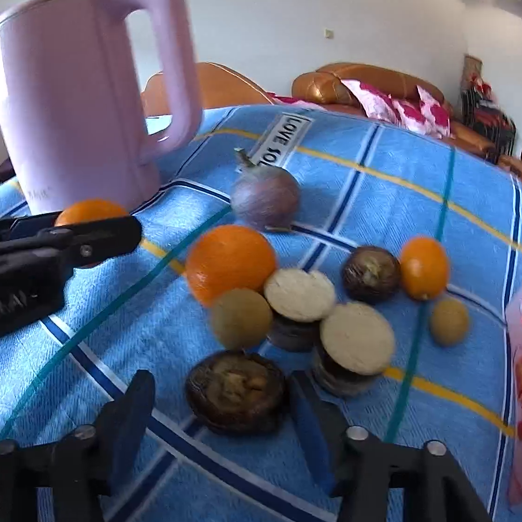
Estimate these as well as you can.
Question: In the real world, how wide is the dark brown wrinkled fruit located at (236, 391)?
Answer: 1.6 in

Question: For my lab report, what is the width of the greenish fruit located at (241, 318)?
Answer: 1.0 in

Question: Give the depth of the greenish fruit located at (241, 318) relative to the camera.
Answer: 4.4 in

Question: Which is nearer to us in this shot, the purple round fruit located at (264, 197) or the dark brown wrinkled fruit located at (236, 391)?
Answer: the dark brown wrinkled fruit

